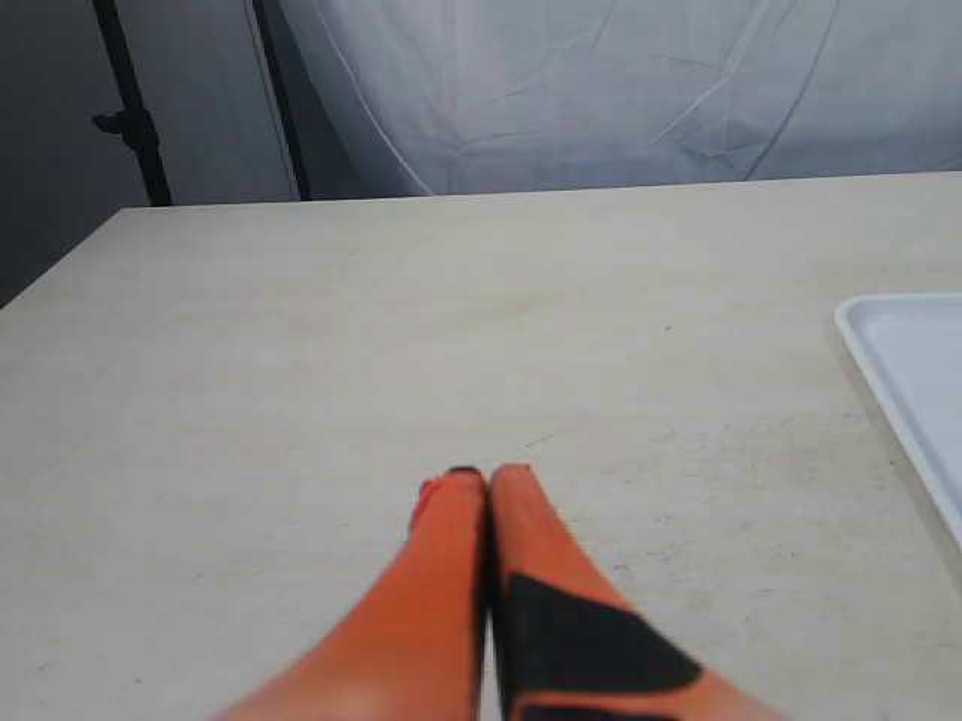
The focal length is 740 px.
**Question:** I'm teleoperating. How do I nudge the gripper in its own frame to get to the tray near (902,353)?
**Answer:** 25.4 cm to the right, 10.1 cm down, 31.6 cm forward

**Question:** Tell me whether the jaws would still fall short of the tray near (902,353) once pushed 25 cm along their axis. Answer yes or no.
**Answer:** Yes

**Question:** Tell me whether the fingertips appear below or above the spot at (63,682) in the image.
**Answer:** Above

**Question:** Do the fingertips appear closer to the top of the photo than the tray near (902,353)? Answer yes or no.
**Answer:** No

